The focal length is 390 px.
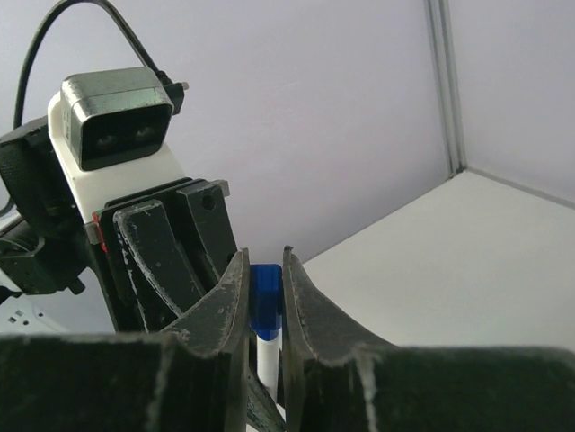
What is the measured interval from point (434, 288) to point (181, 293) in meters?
0.553

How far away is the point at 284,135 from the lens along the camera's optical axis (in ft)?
2.468

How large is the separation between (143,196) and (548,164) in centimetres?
77.8

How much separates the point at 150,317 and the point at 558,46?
2.338 ft

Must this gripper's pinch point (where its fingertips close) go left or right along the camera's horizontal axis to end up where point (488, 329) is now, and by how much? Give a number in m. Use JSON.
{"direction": "right", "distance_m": 0.289}

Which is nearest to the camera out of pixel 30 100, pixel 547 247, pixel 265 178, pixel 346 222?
pixel 30 100

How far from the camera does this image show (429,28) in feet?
2.566

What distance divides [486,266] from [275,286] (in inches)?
24.35

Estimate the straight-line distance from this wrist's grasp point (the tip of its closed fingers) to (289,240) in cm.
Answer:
70.3

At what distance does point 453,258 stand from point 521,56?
1.189 feet

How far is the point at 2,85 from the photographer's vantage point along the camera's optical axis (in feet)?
1.782

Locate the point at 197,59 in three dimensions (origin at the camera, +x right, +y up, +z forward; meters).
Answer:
(-0.152, 0.261, 0.640)

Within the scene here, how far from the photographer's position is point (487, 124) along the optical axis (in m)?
0.810

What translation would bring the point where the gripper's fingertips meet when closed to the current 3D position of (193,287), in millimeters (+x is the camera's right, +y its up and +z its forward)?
(-36, -16, 29)

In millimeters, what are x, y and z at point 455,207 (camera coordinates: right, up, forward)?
(335, 17, 789)

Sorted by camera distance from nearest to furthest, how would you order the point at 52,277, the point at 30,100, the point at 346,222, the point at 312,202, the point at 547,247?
the point at 52,277 → the point at 30,100 → the point at 547,247 → the point at 312,202 → the point at 346,222

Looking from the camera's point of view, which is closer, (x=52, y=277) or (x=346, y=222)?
(x=52, y=277)

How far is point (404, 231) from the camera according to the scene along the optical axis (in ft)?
2.554

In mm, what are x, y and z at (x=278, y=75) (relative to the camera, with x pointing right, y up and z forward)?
(-18, 255, 704)

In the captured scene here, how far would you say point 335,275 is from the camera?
0.743 metres

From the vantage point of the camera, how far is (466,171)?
2.888ft

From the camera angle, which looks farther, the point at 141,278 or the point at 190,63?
the point at 190,63

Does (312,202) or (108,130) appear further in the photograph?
(312,202)

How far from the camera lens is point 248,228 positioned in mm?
802

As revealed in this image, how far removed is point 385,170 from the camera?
2.880ft

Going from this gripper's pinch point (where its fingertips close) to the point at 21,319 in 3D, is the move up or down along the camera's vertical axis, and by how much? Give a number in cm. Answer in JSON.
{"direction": "down", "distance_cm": 10.5}

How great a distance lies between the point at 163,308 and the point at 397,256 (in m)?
0.611
